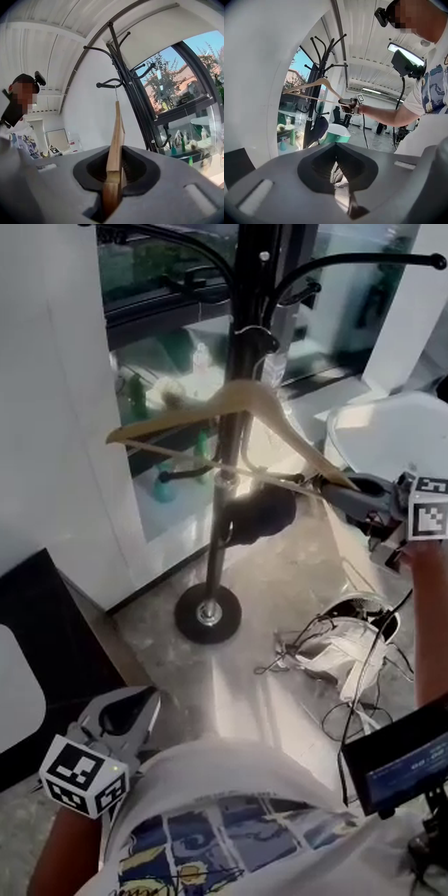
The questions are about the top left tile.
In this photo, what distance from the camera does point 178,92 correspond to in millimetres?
475

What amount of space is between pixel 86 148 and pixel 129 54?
1.897 meters

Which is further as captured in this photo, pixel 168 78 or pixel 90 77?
pixel 90 77

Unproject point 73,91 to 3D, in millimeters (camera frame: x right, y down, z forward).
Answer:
(-993, -515, 1546)

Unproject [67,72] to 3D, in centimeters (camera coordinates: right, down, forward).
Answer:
(-113.8, -100.0, 137.6)

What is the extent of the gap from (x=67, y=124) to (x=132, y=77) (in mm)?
2758

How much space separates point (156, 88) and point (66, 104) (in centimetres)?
266.3

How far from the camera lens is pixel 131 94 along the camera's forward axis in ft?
0.832

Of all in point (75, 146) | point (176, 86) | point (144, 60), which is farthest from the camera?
point (75, 146)

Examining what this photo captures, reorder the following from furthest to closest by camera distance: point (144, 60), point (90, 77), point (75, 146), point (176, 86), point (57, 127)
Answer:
point (57, 127) → point (75, 146) → point (90, 77) → point (144, 60) → point (176, 86)

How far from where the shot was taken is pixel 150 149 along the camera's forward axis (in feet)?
0.707

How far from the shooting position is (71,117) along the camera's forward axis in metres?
1.845

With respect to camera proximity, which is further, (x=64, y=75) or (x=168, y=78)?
(x=64, y=75)

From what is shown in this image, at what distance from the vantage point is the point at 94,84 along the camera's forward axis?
892 mm

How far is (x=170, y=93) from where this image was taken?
0.534 metres

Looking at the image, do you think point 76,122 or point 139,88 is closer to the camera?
point 139,88

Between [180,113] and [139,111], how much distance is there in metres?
0.615

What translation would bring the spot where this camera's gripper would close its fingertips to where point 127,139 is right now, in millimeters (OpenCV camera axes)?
(140, 205, 478)

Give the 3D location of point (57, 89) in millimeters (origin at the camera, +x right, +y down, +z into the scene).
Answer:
(-1865, -749, 1901)

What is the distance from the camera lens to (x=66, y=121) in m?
2.395

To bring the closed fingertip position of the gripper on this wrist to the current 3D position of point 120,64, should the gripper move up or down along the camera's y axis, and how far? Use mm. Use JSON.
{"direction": "up", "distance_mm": 289}

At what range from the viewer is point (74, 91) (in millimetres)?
1481

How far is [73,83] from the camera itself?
5.063 feet

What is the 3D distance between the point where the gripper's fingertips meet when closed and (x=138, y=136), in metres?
0.482

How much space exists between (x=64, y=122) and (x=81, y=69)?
251.6cm

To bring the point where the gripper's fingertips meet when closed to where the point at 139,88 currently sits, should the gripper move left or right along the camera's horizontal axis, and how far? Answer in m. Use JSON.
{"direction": "right", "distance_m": 0.321}

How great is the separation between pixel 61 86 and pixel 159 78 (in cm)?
250.8
